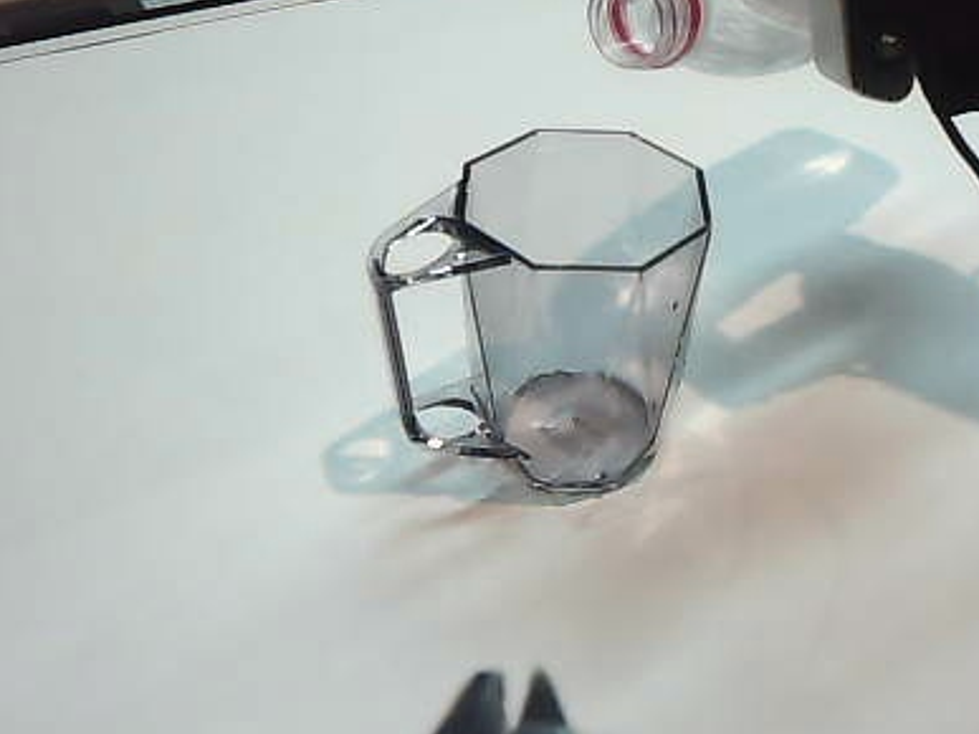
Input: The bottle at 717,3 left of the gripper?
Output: no
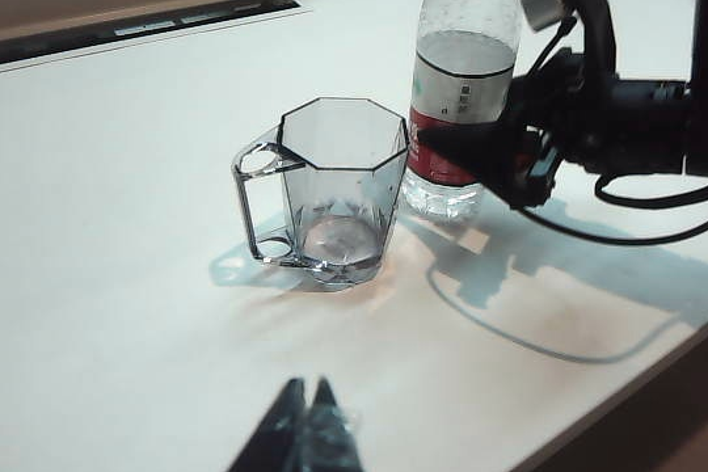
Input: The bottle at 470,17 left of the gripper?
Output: no
